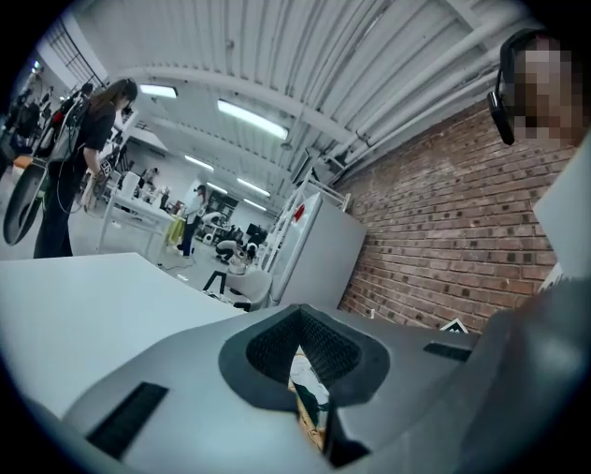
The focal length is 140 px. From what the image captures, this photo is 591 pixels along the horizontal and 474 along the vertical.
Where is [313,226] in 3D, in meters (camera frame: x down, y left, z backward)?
(-0.079, -0.134, -1.030)

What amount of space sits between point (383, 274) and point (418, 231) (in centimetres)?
38.5

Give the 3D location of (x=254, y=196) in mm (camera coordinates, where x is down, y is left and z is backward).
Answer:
(-1242, 1242, -4143)

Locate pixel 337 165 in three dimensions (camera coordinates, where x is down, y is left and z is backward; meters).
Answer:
(-1.145, -0.662, -2.066)

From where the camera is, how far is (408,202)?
0.930 meters

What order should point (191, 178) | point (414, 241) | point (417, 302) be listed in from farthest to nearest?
point (191, 178)
point (414, 241)
point (417, 302)

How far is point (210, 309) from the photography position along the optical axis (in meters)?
0.425

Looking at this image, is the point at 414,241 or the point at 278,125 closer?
the point at 414,241

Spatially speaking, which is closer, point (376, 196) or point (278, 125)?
point (376, 196)

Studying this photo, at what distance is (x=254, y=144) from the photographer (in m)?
2.928

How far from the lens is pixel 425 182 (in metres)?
0.814

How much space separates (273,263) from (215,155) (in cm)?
417.9

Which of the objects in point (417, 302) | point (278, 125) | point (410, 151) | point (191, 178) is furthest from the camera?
point (191, 178)

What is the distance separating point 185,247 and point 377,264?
326.7 centimetres

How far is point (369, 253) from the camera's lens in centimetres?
113.1

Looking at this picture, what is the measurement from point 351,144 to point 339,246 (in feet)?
4.449

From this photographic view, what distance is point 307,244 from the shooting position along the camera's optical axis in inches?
40.00

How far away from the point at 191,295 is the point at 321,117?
2.322 m

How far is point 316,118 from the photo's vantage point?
1596 millimetres

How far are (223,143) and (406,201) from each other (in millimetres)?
4109

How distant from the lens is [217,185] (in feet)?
12.839

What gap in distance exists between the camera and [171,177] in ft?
11.290

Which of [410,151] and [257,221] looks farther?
[257,221]
